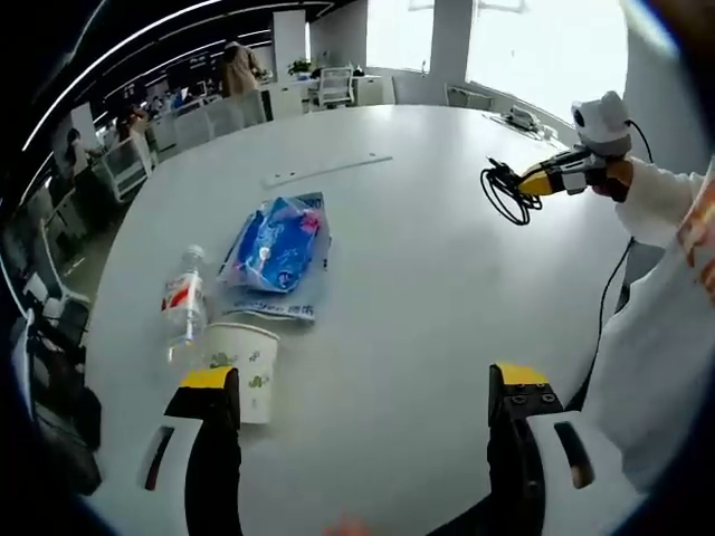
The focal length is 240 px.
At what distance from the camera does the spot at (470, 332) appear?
In this image, the depth of the spot at (470, 332) is roughly 9.2 inches.
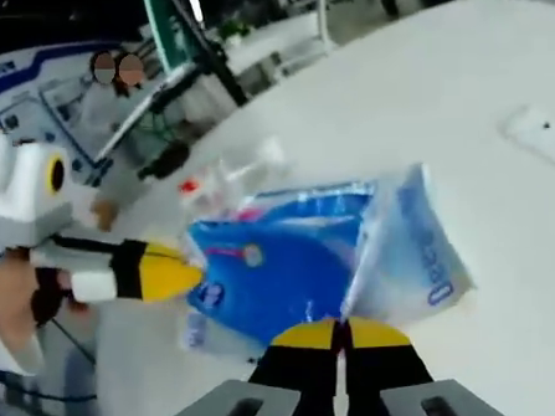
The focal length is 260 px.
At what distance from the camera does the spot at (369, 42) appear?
In this image, the depth of the spot at (369, 42) is roughly 17.1 inches.
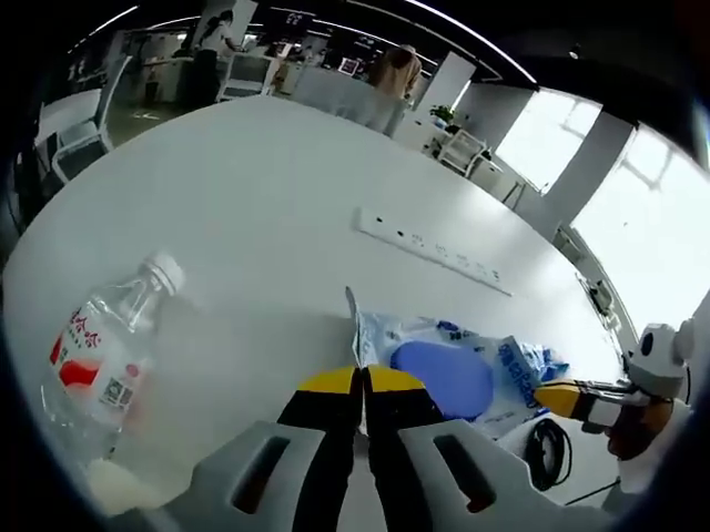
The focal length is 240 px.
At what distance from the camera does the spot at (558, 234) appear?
In this image, the depth of the spot at (558, 234) is roughly 63.7 inches.
